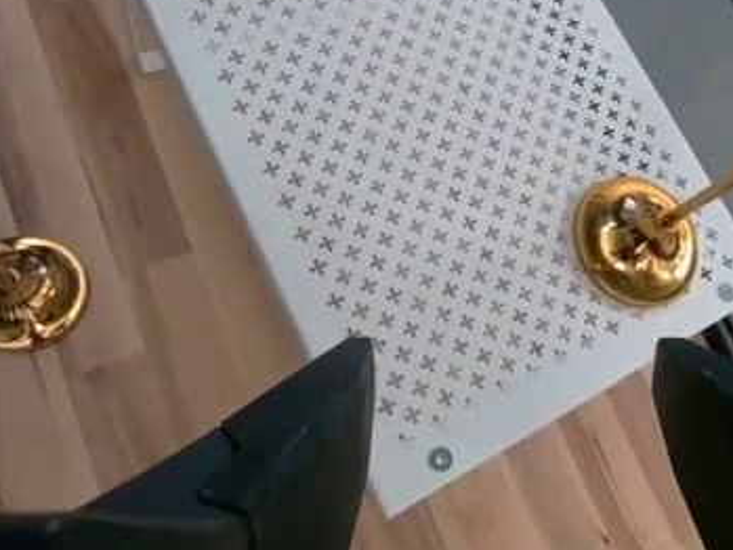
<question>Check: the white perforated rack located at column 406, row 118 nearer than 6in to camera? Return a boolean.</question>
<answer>False</answer>
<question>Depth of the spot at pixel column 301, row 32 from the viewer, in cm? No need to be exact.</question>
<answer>Around 32cm</answer>
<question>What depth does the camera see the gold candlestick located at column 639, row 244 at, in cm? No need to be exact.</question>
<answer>Around 31cm</answer>
